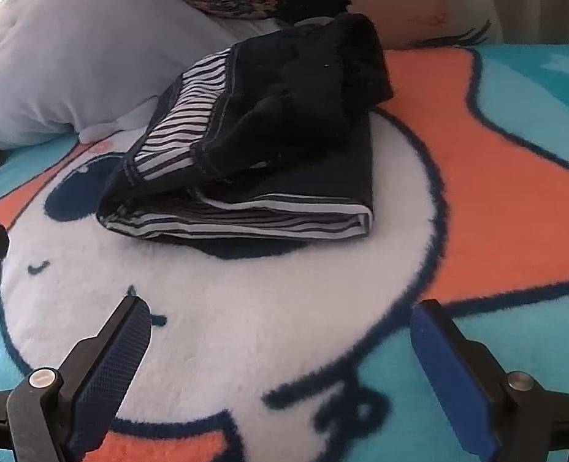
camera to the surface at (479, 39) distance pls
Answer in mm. 287 millimetres.
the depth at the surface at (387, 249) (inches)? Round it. 6 inches.
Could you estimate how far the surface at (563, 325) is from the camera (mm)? 105 millimetres.
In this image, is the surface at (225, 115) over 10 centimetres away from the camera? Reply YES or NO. YES.
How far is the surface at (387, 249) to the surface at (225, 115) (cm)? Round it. 11 centimetres.
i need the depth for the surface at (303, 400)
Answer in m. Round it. 0.12 metres.
